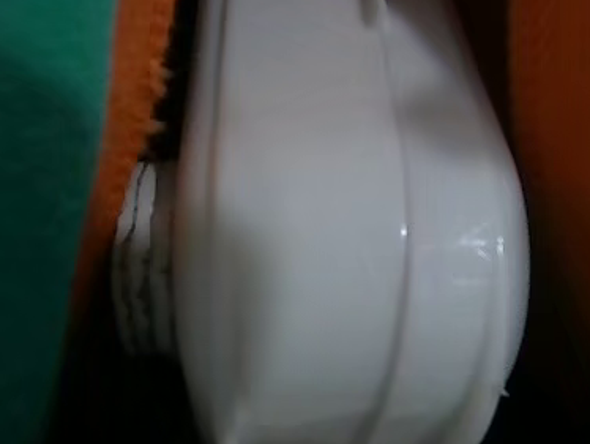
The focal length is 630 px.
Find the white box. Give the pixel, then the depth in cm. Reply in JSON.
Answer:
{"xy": [354, 297], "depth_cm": 5.3}

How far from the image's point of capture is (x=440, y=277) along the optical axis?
5.5cm

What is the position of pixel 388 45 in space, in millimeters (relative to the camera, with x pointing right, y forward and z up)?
(9, 62, 17)

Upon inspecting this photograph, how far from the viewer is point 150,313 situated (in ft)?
0.208

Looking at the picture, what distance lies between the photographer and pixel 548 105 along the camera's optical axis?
0.058m

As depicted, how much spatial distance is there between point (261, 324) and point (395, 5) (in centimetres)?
3.4

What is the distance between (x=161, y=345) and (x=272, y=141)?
0.025 m

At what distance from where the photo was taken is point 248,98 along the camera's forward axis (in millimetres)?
57

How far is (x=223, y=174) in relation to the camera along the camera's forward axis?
5.5cm

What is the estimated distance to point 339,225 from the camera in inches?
2.11

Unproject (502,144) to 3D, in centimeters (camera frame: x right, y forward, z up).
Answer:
(2.0, 6.1, 0.7)

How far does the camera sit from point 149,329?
64 millimetres

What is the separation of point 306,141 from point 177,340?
0.023m

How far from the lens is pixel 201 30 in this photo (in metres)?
0.061
